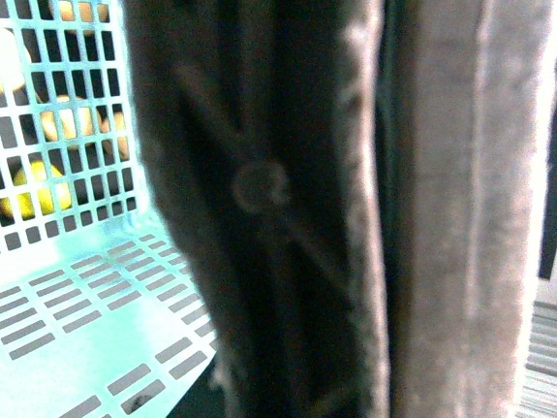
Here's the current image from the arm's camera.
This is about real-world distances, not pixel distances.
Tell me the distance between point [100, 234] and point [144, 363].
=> roughly 13.1 cm
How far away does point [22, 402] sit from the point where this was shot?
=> roughly 19.3 cm
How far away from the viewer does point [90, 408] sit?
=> roughly 19.1 cm
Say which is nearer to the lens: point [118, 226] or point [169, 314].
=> point [169, 314]
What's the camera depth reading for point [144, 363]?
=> roughly 21.8 cm
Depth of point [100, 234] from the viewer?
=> roughly 30.8 cm
